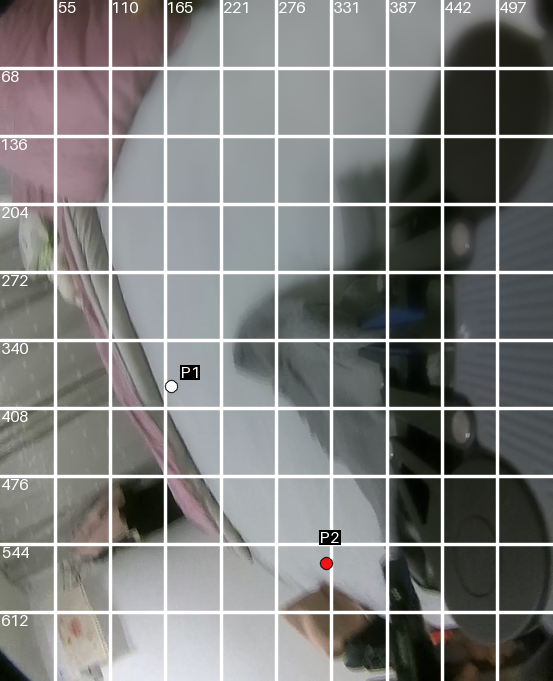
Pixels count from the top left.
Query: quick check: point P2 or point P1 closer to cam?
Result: point P2
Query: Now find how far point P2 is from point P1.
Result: 0.619m
